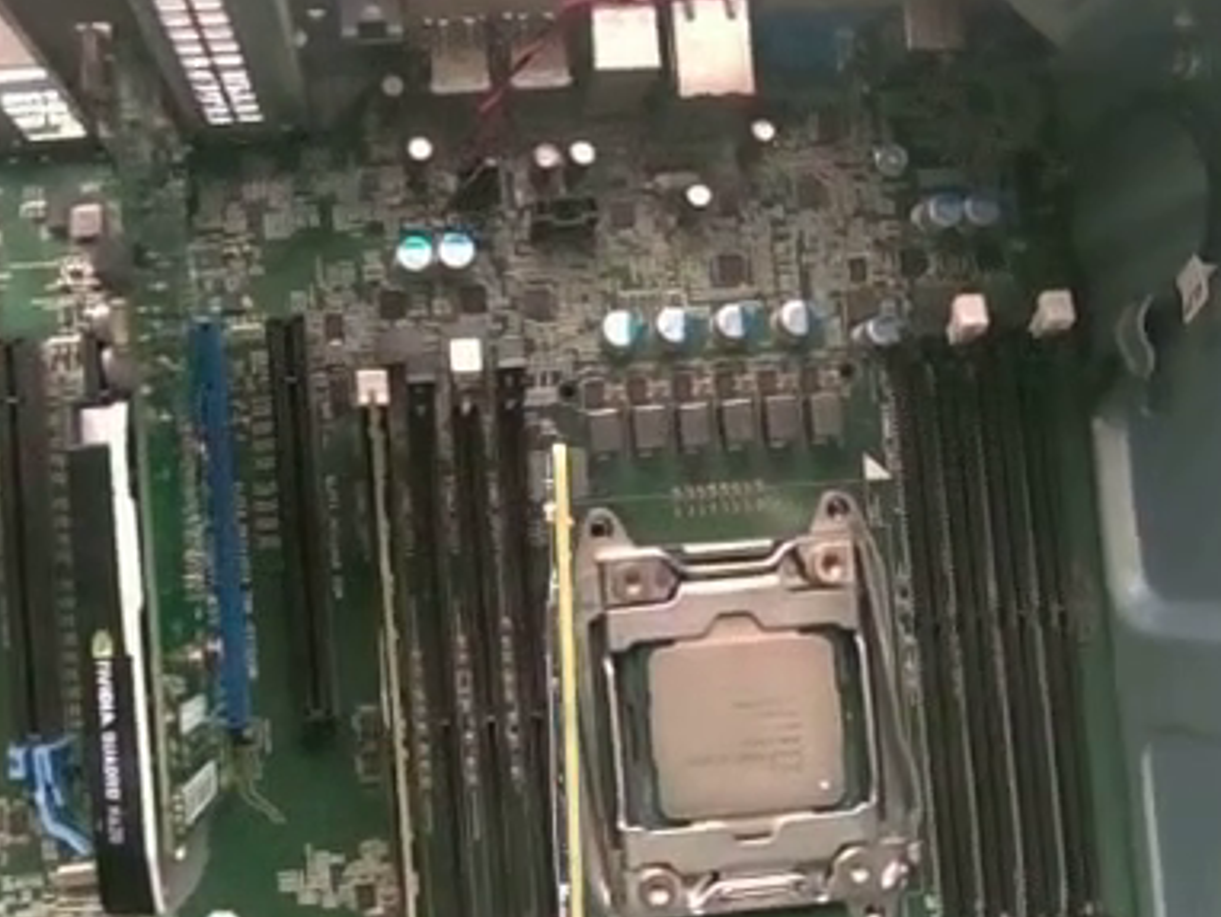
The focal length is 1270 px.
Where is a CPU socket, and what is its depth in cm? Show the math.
Pixel: (739, 694)
Opposite edges: (731, 545), (762, 908)
Span in the image = √((762 − 731)² + (908 − 545)²) = 364 px
Actual span ≈ 8.2 cm
Distance = focal length × actual span ÷ span in the image = 1270 × 8.2 ÷ 364 = 28.6 cm
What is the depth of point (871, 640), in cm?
29.4
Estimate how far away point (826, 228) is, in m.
0.300
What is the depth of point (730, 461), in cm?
29.6
